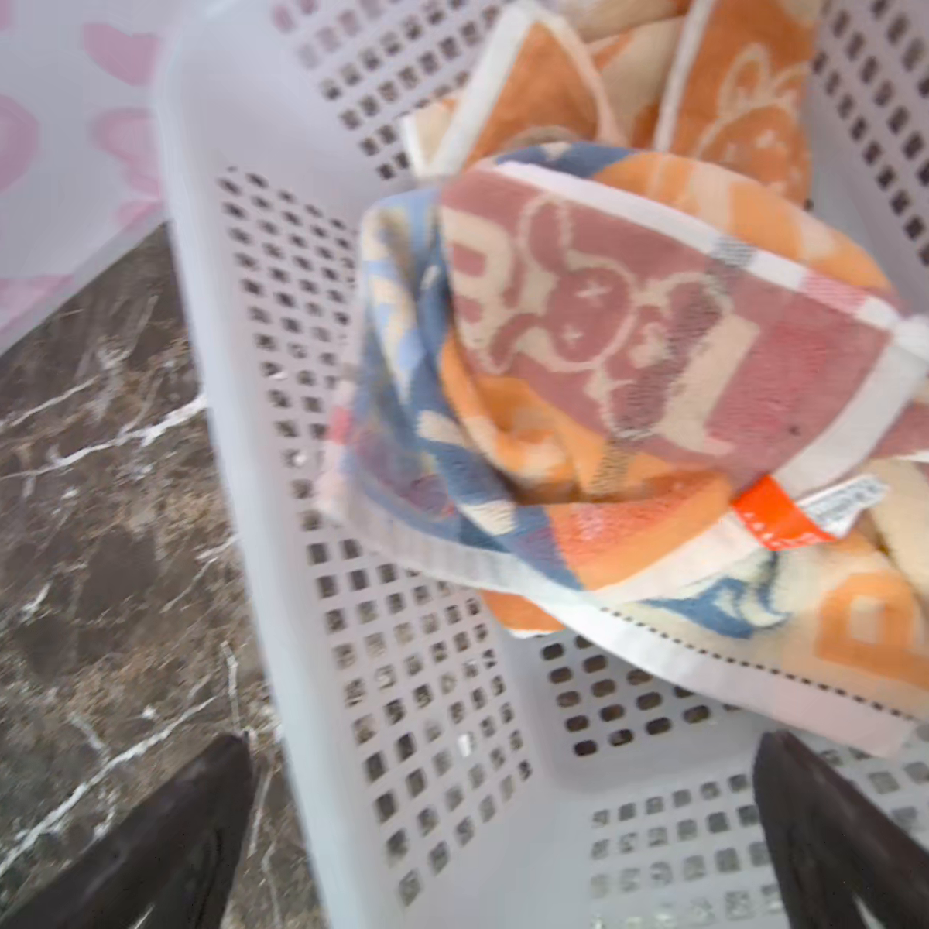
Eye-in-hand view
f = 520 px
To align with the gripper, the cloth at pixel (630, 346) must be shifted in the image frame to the left.
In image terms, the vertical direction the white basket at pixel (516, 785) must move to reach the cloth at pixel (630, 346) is up.
